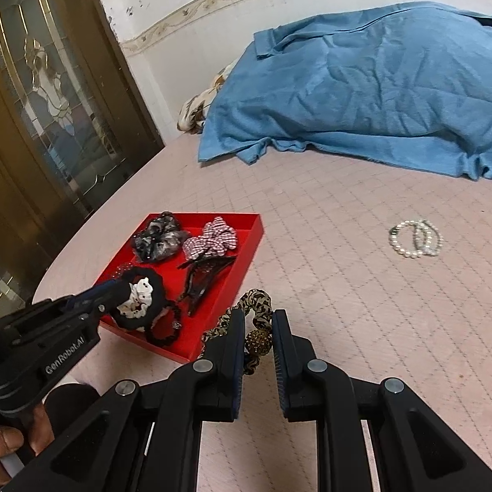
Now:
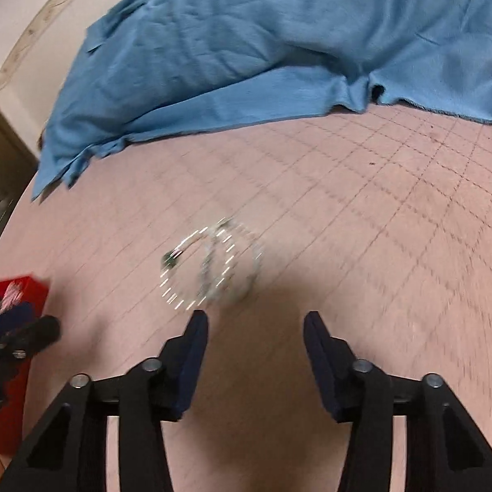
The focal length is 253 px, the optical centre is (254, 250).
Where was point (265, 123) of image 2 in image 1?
[424, 171]
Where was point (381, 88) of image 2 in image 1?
[487, 168]
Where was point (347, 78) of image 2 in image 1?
[467, 154]
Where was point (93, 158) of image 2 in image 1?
[270, 148]
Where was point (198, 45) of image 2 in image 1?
[389, 103]
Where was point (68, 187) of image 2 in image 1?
[248, 163]
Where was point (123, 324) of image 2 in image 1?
[366, 259]
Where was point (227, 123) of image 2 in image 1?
[399, 163]
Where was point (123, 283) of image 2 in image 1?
[359, 238]
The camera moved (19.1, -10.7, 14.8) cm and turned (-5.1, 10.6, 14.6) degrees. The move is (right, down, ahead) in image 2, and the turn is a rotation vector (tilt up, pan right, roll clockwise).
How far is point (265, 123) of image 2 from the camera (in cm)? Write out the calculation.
Match in image 1: (424, 171)
Lens distortion: too large to triangulate
Depth ~ 28.0 cm
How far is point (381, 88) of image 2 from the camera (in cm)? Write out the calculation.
Match in image 1: (487, 168)
Lens distortion: too large to triangulate
Depth ~ 23.6 cm
